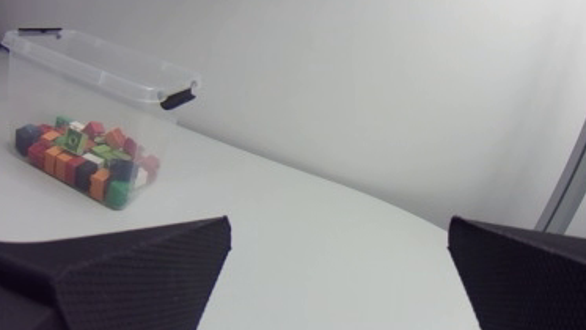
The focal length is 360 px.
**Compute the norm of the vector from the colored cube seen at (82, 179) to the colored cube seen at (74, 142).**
The segment joining the colored cube seen at (82, 179) and the colored cube seen at (74, 142) has a length of 5.3 centimetres.

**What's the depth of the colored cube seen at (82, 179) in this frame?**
The colored cube seen at (82, 179) is at a depth of 37.9 centimetres.

